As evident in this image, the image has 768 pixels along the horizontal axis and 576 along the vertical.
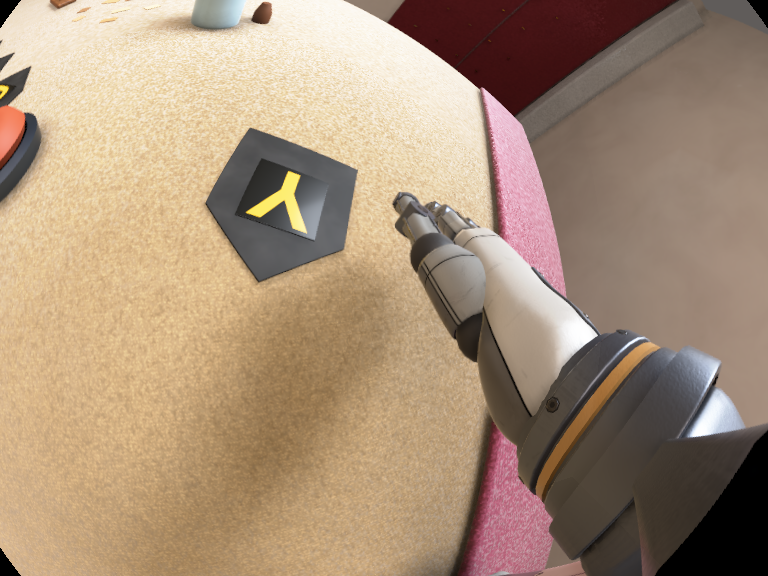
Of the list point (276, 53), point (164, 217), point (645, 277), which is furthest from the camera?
point (645, 277)

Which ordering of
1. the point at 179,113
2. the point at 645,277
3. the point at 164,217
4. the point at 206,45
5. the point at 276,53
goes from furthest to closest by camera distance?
the point at 645,277, the point at 276,53, the point at 206,45, the point at 179,113, the point at 164,217

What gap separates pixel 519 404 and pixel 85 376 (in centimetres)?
24.1

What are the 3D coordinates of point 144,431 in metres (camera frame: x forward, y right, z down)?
(0.117, -0.156, 0.094)

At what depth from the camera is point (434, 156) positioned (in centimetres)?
39.9

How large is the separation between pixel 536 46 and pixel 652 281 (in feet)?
5.557

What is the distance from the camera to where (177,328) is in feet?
0.506

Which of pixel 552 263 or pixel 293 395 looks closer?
pixel 293 395

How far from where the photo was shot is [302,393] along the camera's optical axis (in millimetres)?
189

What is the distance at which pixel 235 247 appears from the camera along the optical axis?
19.3 centimetres

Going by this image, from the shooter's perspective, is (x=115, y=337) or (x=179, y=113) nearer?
(x=115, y=337)

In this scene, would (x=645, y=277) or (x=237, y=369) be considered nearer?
(x=237, y=369)

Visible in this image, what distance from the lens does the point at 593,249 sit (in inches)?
40.84

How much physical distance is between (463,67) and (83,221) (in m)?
2.221

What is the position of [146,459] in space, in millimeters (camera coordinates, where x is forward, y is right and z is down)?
(110, -155, 112)

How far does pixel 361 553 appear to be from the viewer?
0.513 ft

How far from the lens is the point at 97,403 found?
10.2 centimetres

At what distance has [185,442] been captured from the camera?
0.430 feet

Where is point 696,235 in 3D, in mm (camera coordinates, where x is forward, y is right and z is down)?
(566, 1197, -201)

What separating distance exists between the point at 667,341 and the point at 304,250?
1133mm

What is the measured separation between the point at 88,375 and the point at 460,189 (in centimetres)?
48.3

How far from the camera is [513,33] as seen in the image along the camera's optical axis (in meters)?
1.172

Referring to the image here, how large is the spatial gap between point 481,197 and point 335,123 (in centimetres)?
26.4
